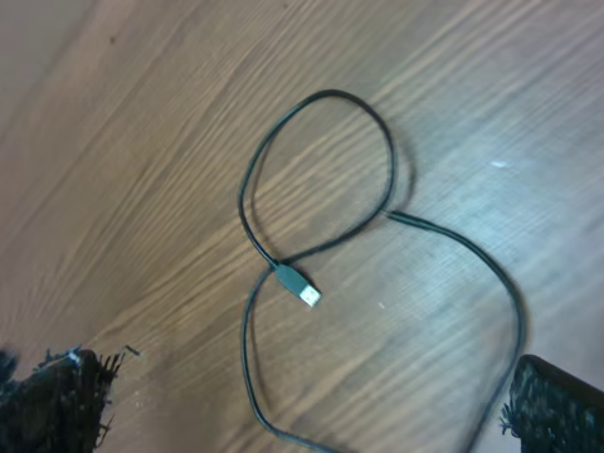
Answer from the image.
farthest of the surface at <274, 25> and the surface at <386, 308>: surface at <274, 25>
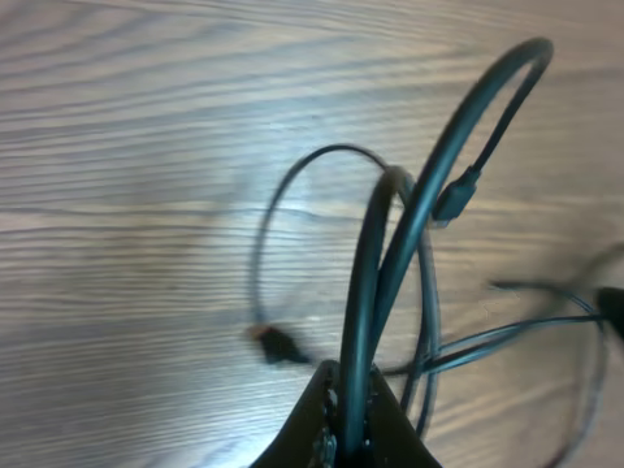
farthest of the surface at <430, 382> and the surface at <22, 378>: surface at <430, 382>
